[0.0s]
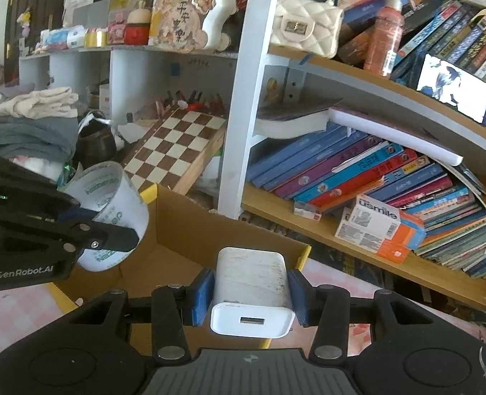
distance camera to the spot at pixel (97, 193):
8.9 inches
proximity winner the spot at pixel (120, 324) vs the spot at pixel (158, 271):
The spot at pixel (120, 324)
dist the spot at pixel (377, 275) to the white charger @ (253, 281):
20.8 inches
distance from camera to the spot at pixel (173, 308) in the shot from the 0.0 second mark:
3.2 inches
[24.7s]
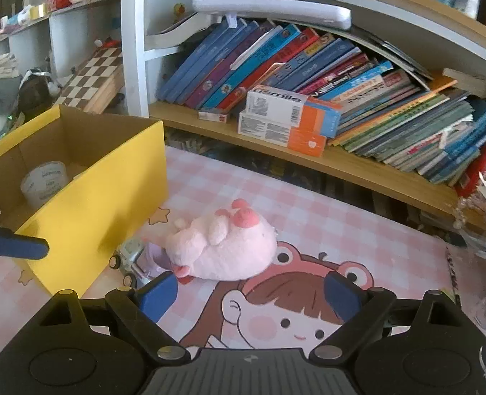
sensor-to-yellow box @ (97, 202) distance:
9.3 inches
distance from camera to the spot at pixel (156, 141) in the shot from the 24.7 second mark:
11.9 inches
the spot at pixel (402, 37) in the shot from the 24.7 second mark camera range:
15.7 inches
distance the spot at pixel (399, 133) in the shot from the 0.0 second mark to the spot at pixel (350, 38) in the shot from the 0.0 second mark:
7.4 inches
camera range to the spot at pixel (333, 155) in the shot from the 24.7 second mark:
16.8 inches
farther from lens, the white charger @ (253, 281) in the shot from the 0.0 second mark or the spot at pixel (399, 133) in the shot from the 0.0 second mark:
The spot at pixel (399, 133) in the shot from the 0.0 second mark
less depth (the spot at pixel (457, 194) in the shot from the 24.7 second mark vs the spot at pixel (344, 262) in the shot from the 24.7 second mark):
The spot at pixel (344, 262) in the shot from the 24.7 second mark
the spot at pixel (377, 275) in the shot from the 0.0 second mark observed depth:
21.4 inches
